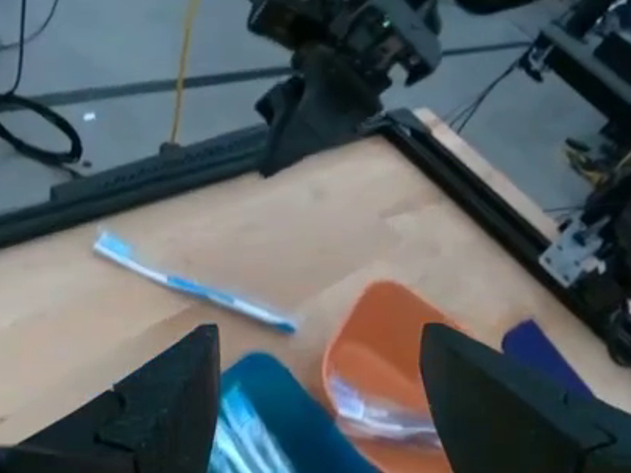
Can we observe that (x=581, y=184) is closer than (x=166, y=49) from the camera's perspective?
No

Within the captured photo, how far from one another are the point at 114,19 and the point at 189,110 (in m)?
0.67

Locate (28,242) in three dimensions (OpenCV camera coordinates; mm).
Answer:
(-231, 5, 387)

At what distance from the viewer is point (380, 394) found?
441 millimetres

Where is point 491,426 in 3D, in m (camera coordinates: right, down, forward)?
(0.027, 0.030, 0.080)

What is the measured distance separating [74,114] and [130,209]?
5.078ft

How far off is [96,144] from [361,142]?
1.30 m

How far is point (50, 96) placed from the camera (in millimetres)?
1778

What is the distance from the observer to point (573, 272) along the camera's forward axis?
0.70 m

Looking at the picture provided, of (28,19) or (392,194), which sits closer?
(392,194)

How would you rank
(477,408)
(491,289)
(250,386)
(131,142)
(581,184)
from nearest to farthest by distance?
(477,408) < (250,386) < (491,289) < (131,142) < (581,184)

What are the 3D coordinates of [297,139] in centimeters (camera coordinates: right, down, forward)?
(-1.3, -6.4, 34.1)

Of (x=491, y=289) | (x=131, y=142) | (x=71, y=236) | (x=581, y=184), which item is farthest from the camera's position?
(x=581, y=184)

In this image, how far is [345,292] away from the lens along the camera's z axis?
1.698ft

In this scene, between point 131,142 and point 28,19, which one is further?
point 28,19

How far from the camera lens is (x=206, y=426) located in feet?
0.29

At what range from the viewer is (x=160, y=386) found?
0.241 feet

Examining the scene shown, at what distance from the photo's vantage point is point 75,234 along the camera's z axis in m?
0.41

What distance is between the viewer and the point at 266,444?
0.31 metres

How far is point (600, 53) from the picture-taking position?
1.11 meters

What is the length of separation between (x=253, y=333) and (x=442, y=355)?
351 millimetres

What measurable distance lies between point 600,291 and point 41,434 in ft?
2.39

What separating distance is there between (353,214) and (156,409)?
555mm
